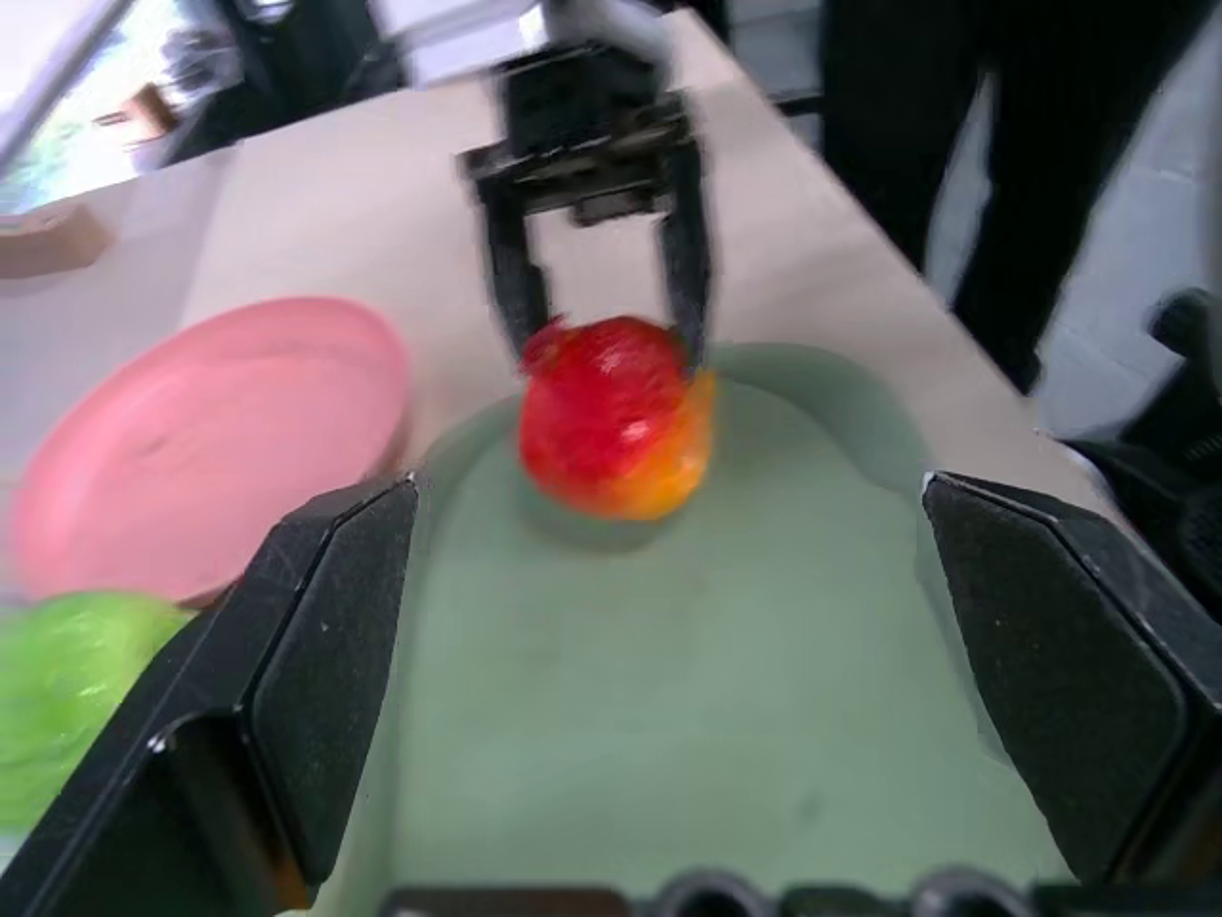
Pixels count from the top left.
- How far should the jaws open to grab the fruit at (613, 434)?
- It measures about 65 mm.
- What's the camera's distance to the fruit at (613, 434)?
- I'd say 242 mm.
